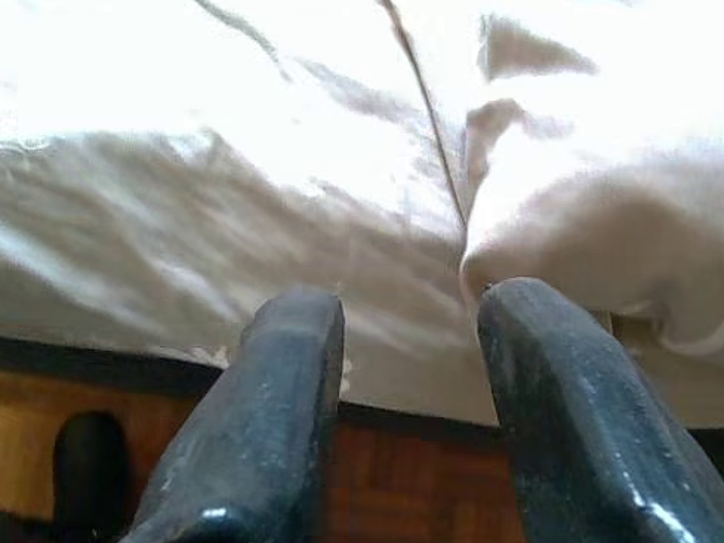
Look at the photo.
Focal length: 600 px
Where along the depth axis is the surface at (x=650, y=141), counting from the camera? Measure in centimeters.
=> Around 17.6 centimeters.
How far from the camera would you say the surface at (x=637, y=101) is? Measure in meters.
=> The depth is 0.183 meters.
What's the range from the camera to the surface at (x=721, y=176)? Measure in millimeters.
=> The depth is 172 millimeters.
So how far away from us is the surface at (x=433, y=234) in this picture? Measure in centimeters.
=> Looks like 26.1 centimeters.
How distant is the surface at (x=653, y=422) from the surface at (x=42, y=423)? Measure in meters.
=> About 0.770 meters, straight-line.
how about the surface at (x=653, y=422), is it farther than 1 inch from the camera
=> yep
